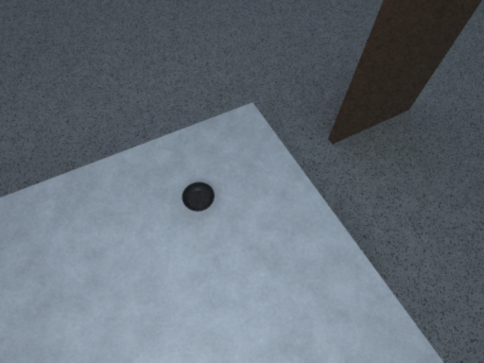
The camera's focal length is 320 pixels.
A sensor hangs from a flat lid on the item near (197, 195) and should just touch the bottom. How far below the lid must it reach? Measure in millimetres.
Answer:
approximately 19 mm
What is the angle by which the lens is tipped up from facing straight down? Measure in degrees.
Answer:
approximately 31°
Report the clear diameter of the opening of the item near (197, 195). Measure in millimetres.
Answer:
approximately 75 mm
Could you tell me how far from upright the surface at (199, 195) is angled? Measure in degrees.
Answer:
approximately 88°
